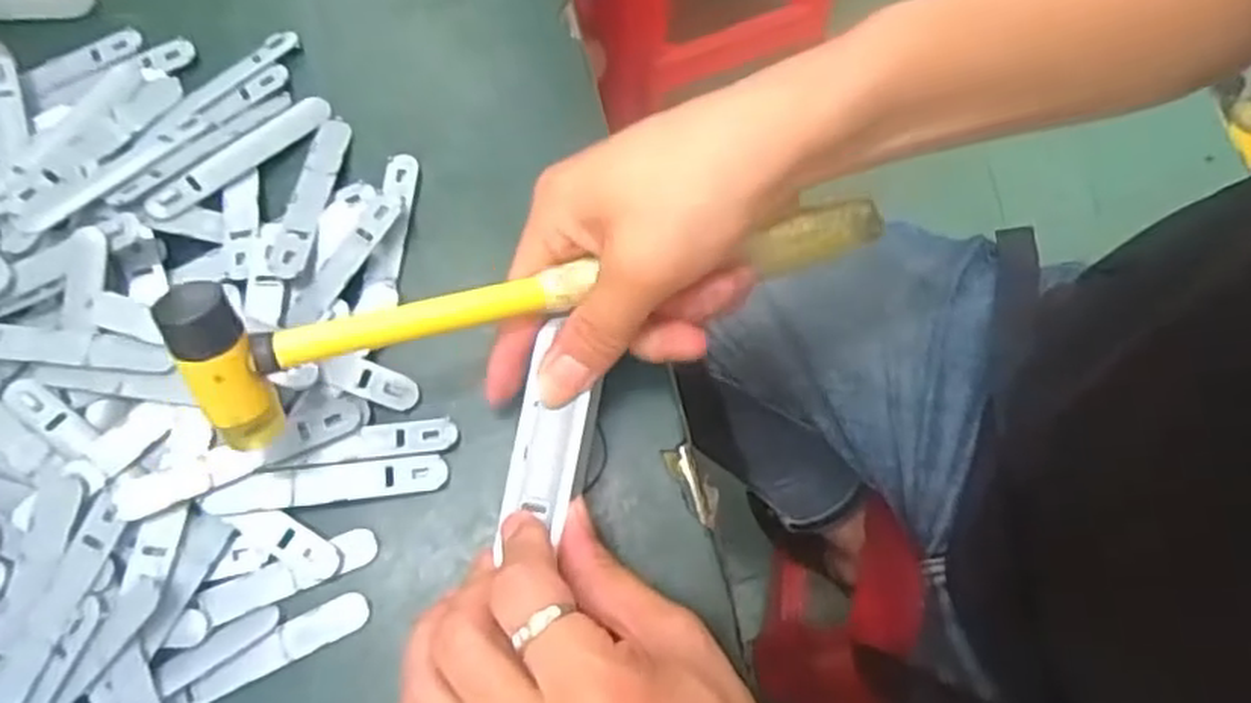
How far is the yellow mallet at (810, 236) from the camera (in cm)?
31.3
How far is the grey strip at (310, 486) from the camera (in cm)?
34.5
